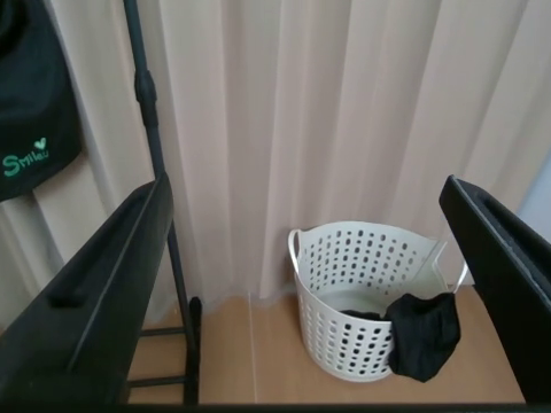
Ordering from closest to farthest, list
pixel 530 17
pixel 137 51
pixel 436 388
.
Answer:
1. pixel 137 51
2. pixel 530 17
3. pixel 436 388

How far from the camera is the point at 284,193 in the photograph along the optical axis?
1.037 metres

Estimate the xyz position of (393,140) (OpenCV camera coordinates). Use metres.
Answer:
(0.310, -0.174, 0.973)

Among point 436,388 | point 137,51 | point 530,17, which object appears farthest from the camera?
point 436,388

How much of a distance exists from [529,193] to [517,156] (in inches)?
7.85

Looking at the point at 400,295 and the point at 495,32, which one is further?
the point at 400,295

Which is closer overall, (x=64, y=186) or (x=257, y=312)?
(x=64, y=186)

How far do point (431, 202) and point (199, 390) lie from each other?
2.862ft

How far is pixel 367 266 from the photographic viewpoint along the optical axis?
4.177 feet

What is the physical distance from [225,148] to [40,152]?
403 mm

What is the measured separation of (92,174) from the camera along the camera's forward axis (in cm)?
95.8

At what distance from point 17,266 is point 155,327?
1.499 feet

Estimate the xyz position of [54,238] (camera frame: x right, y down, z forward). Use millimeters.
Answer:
(-614, 88, 1030)

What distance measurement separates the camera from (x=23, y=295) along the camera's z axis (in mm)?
1205

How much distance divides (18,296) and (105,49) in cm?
88.9

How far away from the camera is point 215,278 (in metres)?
1.210

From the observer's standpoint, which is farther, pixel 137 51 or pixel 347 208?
pixel 347 208

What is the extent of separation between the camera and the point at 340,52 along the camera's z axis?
0.803m

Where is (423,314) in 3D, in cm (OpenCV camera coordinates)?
(35.3, 26.0, 88.0)

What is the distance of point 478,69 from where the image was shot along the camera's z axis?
2.809ft

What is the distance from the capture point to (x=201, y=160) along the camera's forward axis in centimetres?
93.6

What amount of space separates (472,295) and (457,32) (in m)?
1.013

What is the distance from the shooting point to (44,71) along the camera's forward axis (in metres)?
0.694
